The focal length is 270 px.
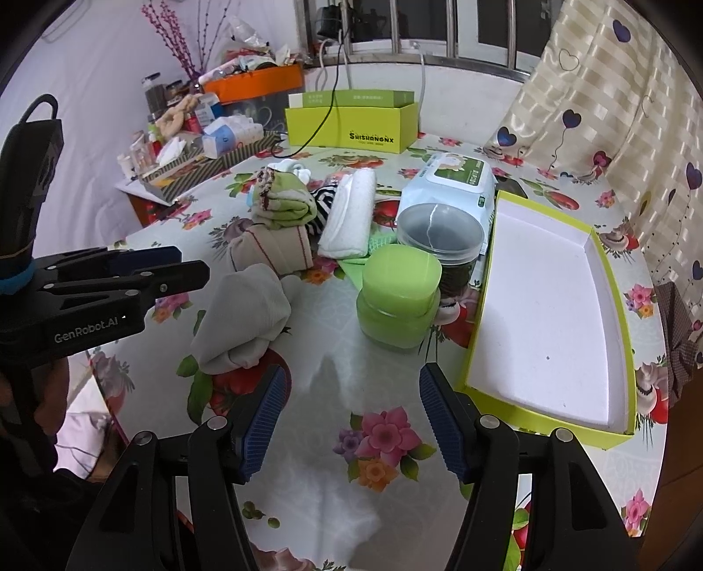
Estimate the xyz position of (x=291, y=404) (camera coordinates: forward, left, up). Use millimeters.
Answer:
(171, 40, -72)

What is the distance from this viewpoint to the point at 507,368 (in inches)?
6.78

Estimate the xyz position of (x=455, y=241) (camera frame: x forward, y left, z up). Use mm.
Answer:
(192, -80, 44)

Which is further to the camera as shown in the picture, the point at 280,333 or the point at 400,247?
the point at 280,333

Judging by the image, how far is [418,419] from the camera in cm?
15.9

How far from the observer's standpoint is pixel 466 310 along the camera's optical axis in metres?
0.21

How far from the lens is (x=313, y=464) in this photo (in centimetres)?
14.3

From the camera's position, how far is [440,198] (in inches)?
9.32

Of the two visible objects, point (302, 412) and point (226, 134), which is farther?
point (226, 134)

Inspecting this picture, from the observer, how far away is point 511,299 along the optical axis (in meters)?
0.21

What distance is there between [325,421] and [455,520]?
107 millimetres

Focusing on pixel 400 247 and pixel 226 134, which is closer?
pixel 400 247

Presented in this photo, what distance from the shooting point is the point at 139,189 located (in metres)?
0.55

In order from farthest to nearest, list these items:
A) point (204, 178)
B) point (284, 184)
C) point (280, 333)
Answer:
point (204, 178) → point (284, 184) → point (280, 333)

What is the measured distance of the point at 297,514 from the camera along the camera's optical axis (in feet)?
0.40

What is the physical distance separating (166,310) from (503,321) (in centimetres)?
32.1

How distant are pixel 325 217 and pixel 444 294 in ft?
0.48

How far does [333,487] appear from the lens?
5.24 inches

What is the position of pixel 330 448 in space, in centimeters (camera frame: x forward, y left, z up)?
(15.0, 1.2, -9.3)

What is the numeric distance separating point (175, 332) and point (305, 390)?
14.2 centimetres

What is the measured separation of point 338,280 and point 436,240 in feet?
0.31

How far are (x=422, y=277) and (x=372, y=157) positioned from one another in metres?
0.39

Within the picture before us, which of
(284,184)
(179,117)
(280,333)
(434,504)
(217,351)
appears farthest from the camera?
(179,117)
